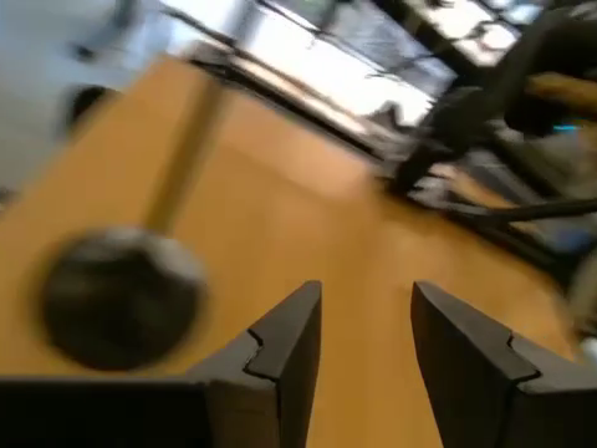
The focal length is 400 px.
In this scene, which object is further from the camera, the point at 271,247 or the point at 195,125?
the point at 195,125

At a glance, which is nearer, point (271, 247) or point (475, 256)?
point (271, 247)

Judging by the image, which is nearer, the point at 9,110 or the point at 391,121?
the point at 391,121

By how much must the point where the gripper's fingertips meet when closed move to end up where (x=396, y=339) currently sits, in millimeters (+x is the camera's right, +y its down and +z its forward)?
(92, 109, 335)

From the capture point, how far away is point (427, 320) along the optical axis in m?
0.089

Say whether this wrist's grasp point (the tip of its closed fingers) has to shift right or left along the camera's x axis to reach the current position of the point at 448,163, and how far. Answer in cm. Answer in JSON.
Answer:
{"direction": "right", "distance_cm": 20.2}

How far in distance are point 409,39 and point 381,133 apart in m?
0.337

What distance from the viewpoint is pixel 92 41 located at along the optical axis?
187.3 cm

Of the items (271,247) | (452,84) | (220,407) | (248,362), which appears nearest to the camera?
(220,407)

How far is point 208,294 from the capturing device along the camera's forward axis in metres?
0.365

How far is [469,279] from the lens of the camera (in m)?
0.592

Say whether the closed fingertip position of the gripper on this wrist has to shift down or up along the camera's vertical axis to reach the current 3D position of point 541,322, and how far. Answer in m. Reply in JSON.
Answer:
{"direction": "down", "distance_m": 0.140}

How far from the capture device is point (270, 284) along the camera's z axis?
1.346ft

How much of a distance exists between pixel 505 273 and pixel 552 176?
1.237 feet

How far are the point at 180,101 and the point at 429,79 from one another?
617 mm

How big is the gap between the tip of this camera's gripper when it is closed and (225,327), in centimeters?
27.0

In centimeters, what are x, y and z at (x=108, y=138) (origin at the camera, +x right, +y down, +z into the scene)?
(-19.4, -8.7, 42.8)

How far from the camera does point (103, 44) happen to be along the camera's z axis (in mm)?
1897

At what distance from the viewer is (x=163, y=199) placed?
41.2 cm

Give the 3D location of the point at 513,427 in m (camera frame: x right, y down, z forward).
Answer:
(0.031, 0.030, 0.056)

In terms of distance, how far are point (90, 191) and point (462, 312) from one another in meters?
0.373

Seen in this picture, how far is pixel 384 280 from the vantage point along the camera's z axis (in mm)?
497

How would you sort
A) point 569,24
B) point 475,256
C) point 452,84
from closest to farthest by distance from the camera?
1. point 569,24
2. point 475,256
3. point 452,84

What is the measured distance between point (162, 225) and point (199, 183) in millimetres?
78

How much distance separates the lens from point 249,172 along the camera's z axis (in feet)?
1.648

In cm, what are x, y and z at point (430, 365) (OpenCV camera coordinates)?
(3.0, 3.2, 8.7)

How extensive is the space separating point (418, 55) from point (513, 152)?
311 millimetres
